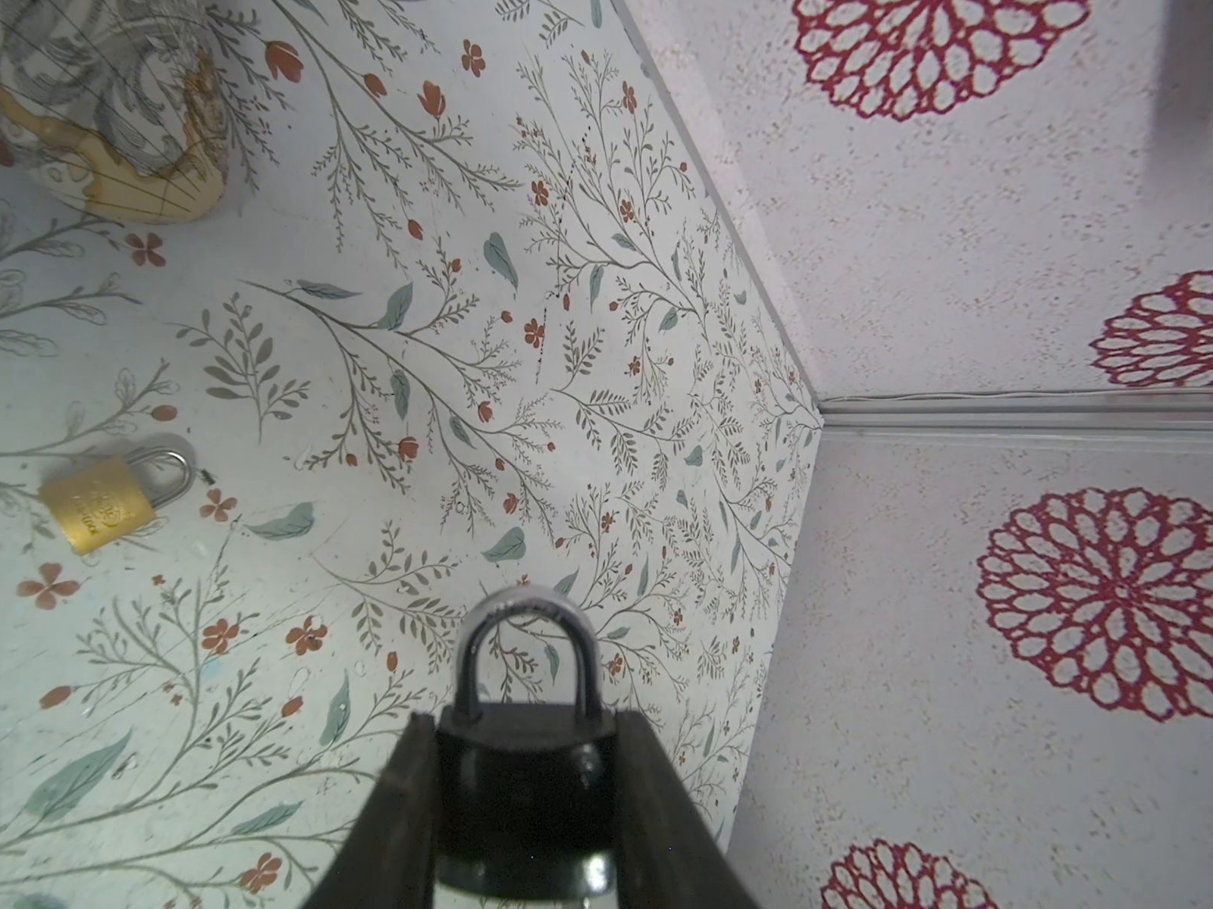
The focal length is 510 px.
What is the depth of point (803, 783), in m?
0.57
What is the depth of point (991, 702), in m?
0.51
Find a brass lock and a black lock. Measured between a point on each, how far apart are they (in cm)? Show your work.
Brass lock: pixel (101, 506), depth ≈ 17.3 cm
Black lock: pixel (525, 759), depth ≈ 8.0 cm
Gap in the image plane ≈ 14.8 cm
Depth gap = 17.3 - 8.0 = 9.3 cm
Straight-line distance = sqrt(gap in the image plane^2 + depth gap^2) = sqrt(14.8^2 + 9.3^2) = 17.5 cm
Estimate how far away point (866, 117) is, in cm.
41.2
